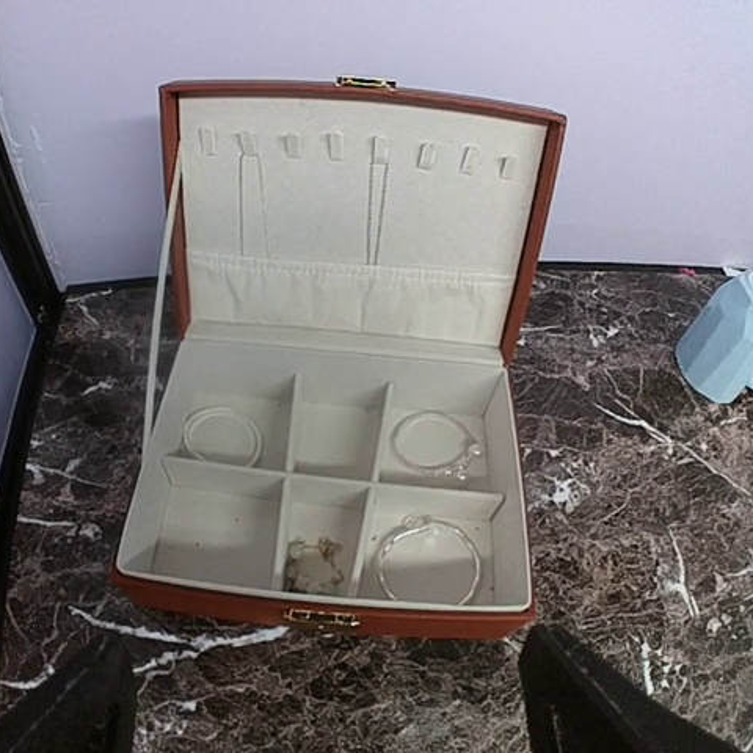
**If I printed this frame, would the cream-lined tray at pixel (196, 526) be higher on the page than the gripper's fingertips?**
yes

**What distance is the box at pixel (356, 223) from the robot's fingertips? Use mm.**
about 277mm

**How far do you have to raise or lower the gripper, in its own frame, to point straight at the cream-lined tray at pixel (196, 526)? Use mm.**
138mm down

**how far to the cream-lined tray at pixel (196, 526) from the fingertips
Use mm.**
about 261mm

